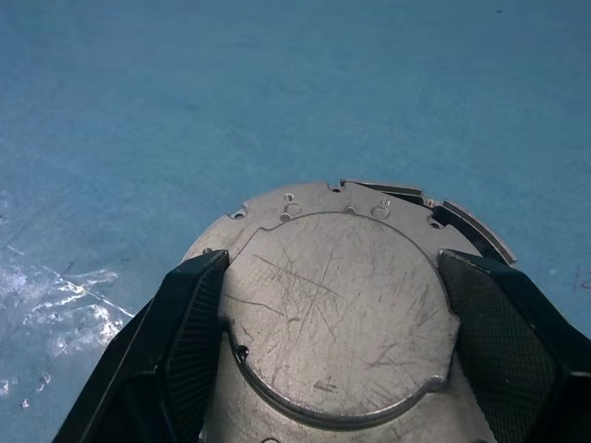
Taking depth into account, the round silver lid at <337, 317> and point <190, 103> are 14.7 centimeters apart.
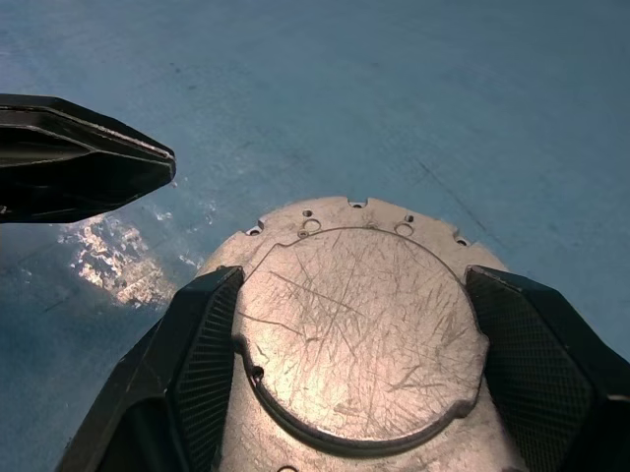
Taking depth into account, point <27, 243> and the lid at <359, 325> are 13.5 centimeters apart.
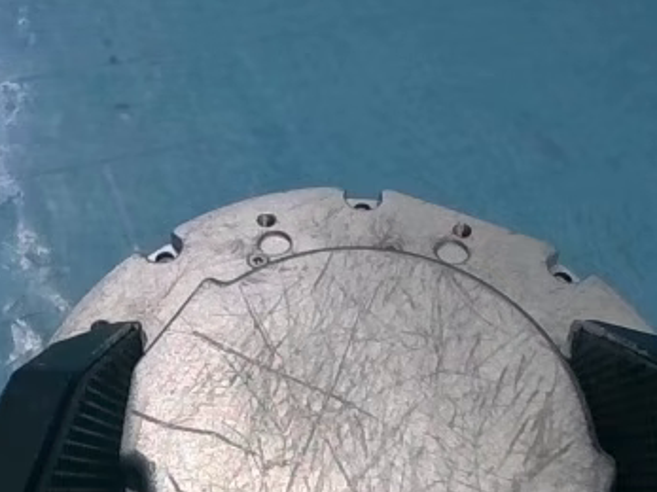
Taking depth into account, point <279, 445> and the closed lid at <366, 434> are 1.0 centimeters apart.
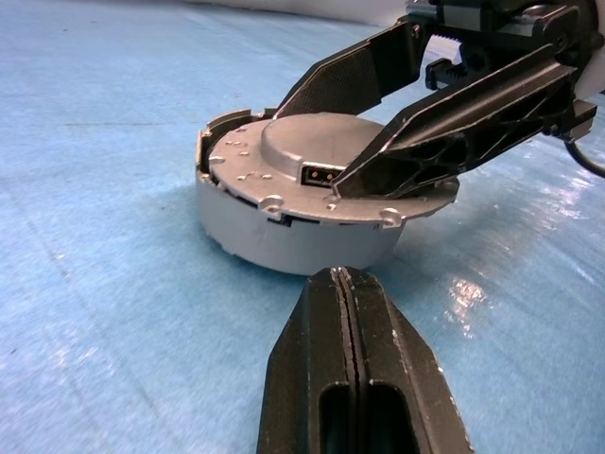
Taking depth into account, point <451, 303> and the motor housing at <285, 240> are 8.0 centimeters apart.
